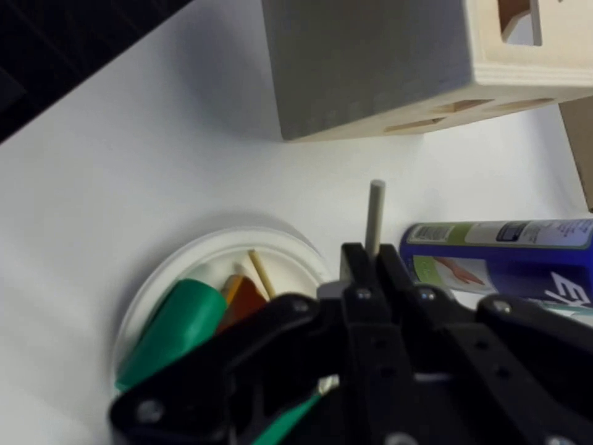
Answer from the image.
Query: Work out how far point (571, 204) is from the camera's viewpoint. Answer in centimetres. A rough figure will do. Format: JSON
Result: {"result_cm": 52}
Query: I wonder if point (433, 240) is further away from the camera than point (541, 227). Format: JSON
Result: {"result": true}
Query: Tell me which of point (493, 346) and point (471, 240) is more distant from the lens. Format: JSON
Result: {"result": "point (471, 240)"}
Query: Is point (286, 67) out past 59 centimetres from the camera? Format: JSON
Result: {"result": false}
